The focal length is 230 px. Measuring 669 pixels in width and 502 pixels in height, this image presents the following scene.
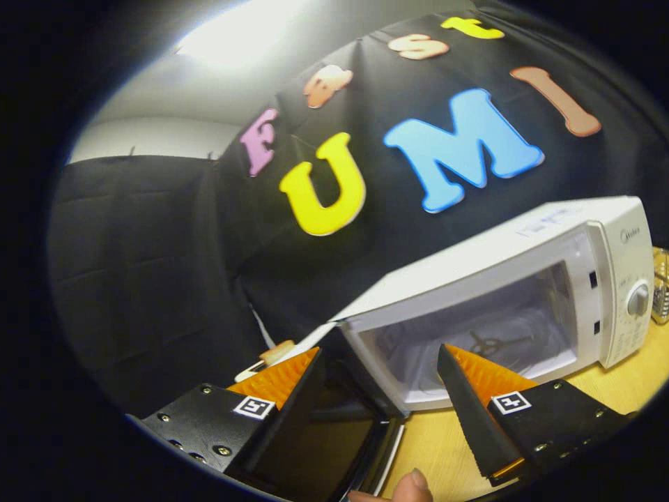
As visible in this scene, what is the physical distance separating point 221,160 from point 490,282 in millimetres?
1297

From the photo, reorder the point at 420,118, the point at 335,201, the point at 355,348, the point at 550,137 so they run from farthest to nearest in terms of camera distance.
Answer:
the point at 335,201, the point at 420,118, the point at 550,137, the point at 355,348

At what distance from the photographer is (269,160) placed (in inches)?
31.72

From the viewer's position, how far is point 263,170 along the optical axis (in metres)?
0.82

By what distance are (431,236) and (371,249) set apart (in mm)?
167

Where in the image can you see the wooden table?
(626, 390)

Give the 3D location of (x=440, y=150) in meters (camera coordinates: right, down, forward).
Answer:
(0.240, -0.282, 0.455)

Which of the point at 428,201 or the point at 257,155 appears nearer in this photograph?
the point at 428,201

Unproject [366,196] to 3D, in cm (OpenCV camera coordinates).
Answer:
(8.0, -16.8, 59.1)

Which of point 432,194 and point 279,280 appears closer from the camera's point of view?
point 432,194

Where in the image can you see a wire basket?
(667, 286)

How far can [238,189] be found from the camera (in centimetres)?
91.7

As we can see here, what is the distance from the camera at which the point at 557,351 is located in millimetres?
152

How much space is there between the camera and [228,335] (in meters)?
0.78

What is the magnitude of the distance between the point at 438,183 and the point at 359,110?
37.0 cm

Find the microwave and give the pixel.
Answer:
(521, 279)

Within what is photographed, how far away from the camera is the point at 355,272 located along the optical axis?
2.084ft

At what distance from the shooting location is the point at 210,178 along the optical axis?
1038 millimetres

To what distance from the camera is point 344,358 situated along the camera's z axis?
221 millimetres

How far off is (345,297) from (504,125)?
689 millimetres
